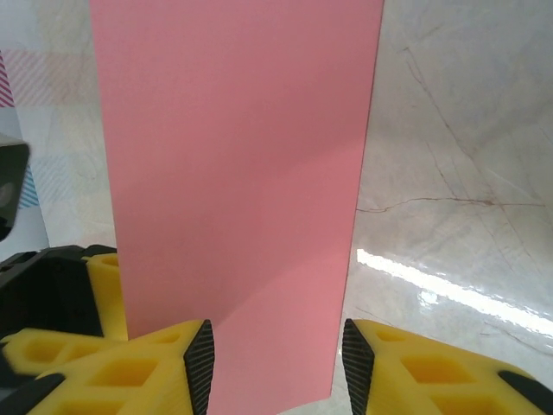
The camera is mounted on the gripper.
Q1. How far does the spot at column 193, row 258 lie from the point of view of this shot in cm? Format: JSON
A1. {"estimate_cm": 12.2}

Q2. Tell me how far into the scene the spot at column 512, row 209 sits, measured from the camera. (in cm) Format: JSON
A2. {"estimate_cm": 10.5}

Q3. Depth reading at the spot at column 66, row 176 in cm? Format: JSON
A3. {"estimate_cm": 42.2}

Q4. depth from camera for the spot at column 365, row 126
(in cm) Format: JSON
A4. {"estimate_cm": 13.2}

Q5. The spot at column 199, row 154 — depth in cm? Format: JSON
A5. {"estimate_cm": 11.0}

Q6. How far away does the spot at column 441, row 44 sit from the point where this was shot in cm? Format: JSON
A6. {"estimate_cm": 10.7}

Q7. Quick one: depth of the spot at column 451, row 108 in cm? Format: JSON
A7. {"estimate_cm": 11.0}

